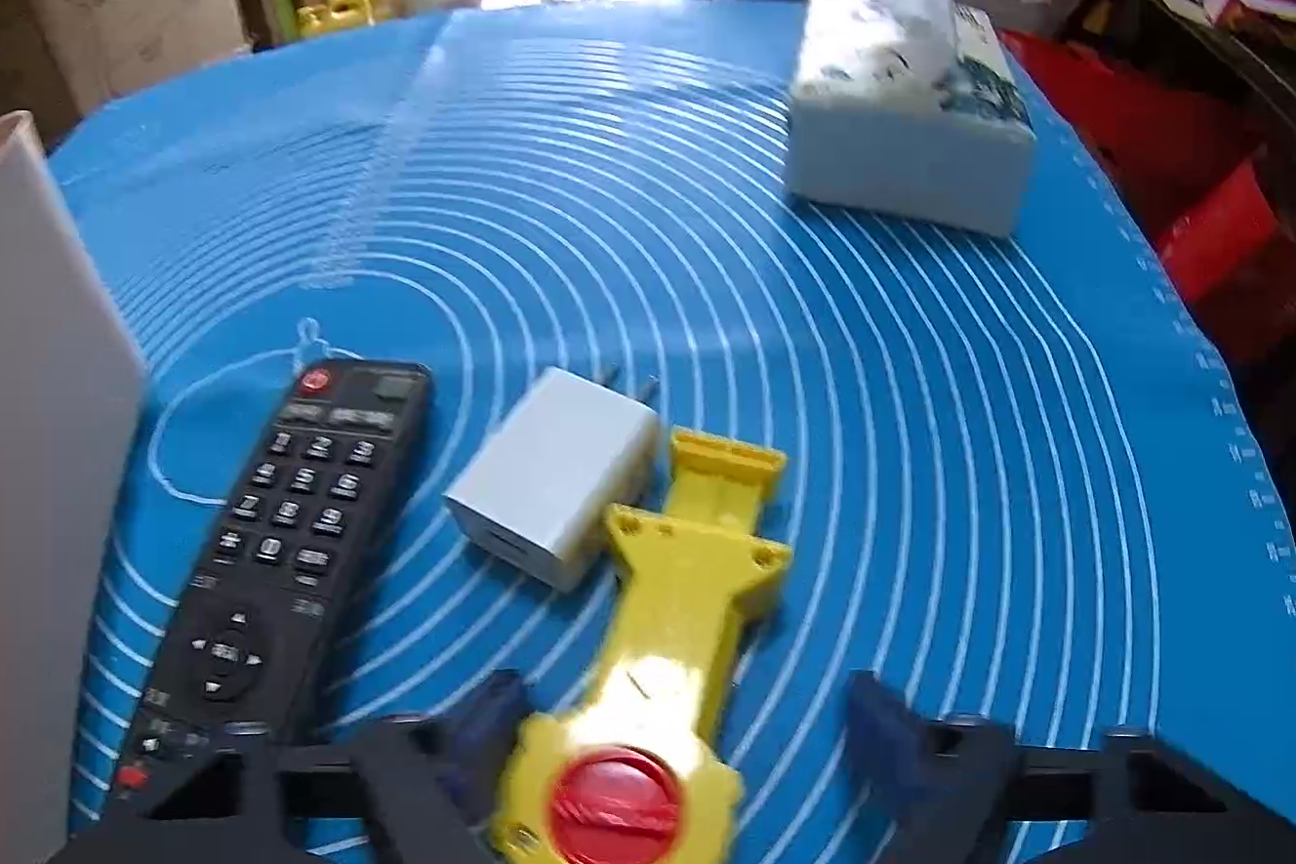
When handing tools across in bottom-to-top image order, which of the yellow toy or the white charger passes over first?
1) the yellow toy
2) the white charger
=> 1)
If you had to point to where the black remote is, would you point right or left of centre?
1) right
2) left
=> 2)
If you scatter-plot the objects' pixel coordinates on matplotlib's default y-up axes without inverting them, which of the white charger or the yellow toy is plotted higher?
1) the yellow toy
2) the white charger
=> 1)
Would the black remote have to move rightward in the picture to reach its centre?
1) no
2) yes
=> 2)
